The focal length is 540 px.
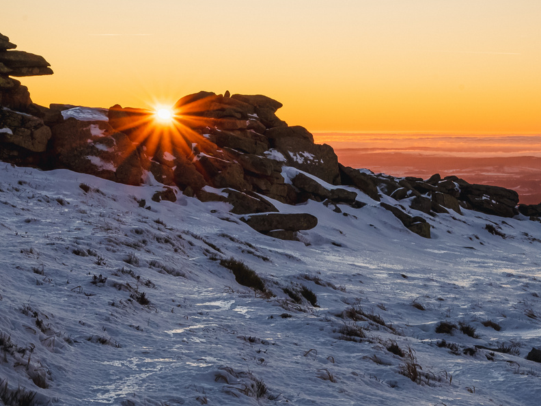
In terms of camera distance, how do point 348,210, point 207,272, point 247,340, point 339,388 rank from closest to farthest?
point 339,388 < point 247,340 < point 207,272 < point 348,210

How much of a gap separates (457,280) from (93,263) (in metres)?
14.4

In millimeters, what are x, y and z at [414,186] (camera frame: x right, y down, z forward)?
(12782, -1317, 47286)

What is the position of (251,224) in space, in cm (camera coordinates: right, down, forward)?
(-84, 106, 2513)

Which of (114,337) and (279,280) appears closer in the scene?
(114,337)

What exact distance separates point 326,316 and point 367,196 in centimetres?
2759

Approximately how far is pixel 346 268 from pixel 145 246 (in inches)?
316

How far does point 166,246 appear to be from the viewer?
16299 millimetres

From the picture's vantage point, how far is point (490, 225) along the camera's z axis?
132ft

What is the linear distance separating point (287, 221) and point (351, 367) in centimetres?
1769

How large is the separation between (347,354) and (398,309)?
596cm

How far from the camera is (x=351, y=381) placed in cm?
738

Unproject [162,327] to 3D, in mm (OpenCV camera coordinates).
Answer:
(-1762, 2087, 9027)

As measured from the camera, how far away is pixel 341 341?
30.6ft

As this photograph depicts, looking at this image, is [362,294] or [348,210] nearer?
[362,294]

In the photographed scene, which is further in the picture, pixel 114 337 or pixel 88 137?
pixel 88 137

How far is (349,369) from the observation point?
26.0ft

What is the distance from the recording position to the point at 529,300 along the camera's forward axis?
57.1 feet

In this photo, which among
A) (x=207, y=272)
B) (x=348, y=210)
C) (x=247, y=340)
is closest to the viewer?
(x=247, y=340)

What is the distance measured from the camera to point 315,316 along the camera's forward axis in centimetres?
1087

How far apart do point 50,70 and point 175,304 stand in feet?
78.3

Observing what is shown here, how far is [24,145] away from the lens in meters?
26.9

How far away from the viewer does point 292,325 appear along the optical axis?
1005 cm
